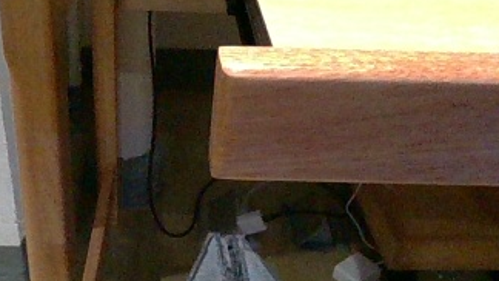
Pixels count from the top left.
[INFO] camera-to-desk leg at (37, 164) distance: 19.9 in.
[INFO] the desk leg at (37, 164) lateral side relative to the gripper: Left.
